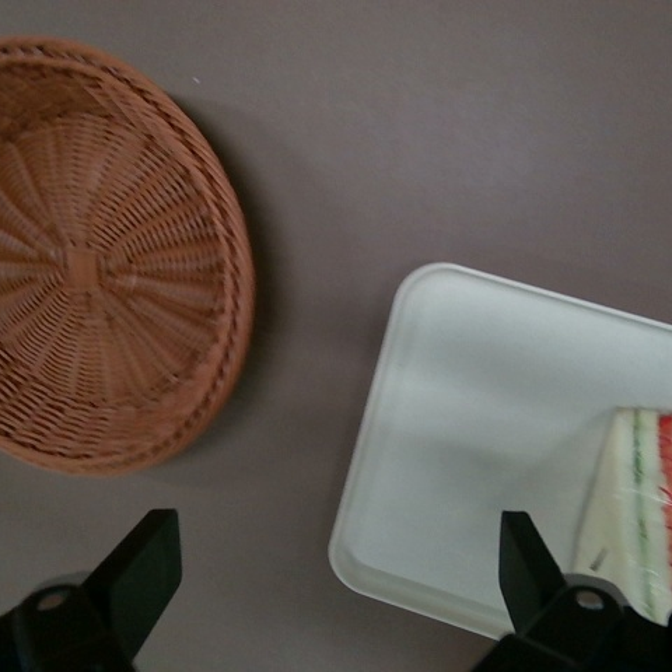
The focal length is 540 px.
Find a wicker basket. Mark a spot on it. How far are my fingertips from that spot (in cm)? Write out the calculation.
Where the fingertips would meet: at (344, 517), depth ≈ 16.3 cm
Wicker basket: at (93, 266), depth ≈ 40.3 cm
Ahead = object depth − fingertip depth = 40.3 − 16.3 = 24.0 cm
Right of the fingertips ≈ -20.6 cm
Down from the fingertips ≈ -11.0 cm
Total distance = √(ahead² + right² + down²) = √(24.0² + (-20.6)² + (-11.0)²) = 33.5 cm
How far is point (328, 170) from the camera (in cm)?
37.2
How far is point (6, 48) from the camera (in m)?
0.335
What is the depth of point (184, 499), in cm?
44.8
